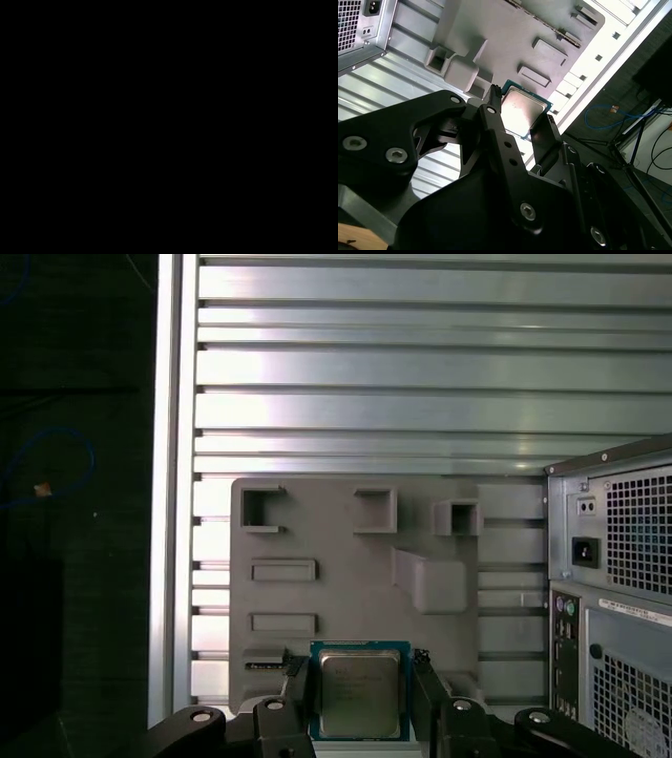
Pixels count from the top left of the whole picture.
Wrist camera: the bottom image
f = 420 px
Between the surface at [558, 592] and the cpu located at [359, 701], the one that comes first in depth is the cpu located at [359, 701].
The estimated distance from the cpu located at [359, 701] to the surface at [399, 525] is 229 millimetres.
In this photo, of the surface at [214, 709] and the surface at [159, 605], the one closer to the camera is the surface at [214, 709].
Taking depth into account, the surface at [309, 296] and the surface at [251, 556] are 244 millimetres apart.
